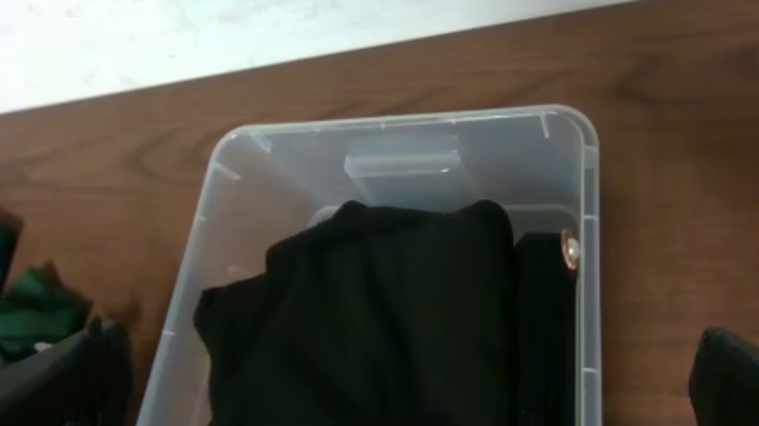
State the lateral offset of the container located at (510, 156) with respect to the gripper tips.
1: right 6.8 cm 2: left 6.8 cm
1
Say the depth of the container.
1: 39.7 cm 2: 142.3 cm 3: 75.1 cm 4: 269.6 cm
1
